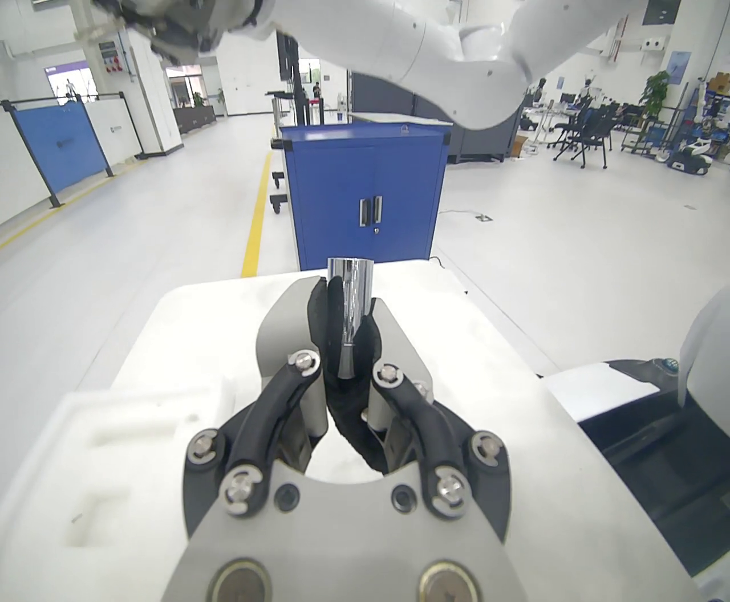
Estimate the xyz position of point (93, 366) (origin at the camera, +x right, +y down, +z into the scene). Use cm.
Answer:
(-113.2, 27.0, 114.3)

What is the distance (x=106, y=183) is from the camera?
11.820 ft

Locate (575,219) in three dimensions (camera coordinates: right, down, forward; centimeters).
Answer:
(209.7, -80.2, 242.1)

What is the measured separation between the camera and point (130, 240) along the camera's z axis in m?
2.149

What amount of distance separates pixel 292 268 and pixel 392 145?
100.5 centimetres

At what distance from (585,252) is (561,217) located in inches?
27.43

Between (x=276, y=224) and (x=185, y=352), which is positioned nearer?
(x=185, y=352)

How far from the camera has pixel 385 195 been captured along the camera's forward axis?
108.5 cm

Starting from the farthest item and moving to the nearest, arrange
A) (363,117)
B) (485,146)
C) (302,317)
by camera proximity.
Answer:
(485,146), (363,117), (302,317)

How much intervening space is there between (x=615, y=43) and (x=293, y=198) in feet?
24.944

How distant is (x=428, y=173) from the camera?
42.13 inches

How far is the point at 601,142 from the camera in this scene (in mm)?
4073

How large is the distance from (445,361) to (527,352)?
1.079 m

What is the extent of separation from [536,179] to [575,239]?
1869 millimetres

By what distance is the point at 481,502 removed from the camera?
0.199 ft

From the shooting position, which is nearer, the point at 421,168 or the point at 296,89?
the point at 421,168

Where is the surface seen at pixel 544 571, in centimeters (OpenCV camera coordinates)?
(16.8, 22.8, 21.0)

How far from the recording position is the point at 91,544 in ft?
0.669

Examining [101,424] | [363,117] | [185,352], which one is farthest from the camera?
[363,117]

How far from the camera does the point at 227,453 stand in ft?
0.238

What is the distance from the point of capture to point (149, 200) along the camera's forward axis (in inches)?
114.80

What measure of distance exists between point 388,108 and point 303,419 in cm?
448.3

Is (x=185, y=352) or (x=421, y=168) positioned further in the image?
(x=421, y=168)
